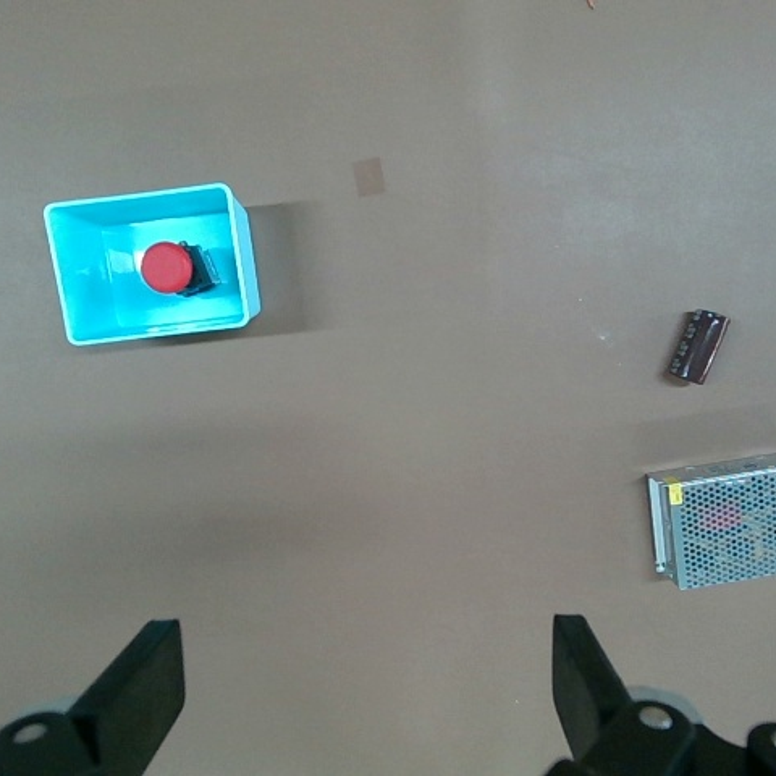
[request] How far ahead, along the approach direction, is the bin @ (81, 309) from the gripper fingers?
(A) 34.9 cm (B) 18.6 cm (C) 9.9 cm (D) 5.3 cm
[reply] A
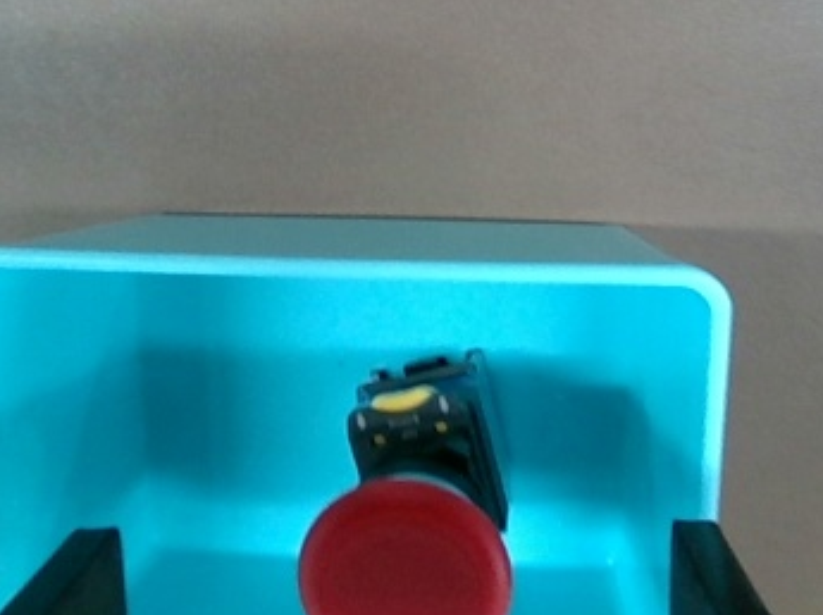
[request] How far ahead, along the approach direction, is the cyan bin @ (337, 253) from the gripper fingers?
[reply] 2.0 cm
